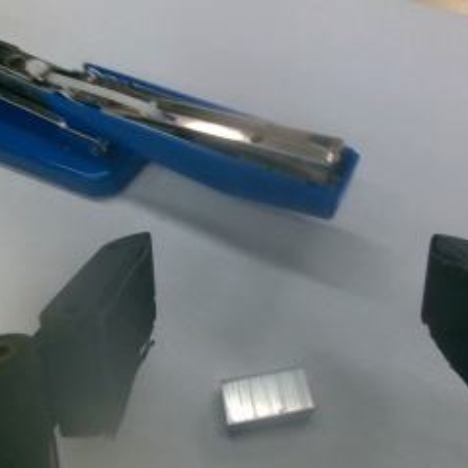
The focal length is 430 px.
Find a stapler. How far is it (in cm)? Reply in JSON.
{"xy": [75, 125], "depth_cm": 15.9}
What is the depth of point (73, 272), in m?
0.145
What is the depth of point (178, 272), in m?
0.148
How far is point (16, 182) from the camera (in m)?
0.169
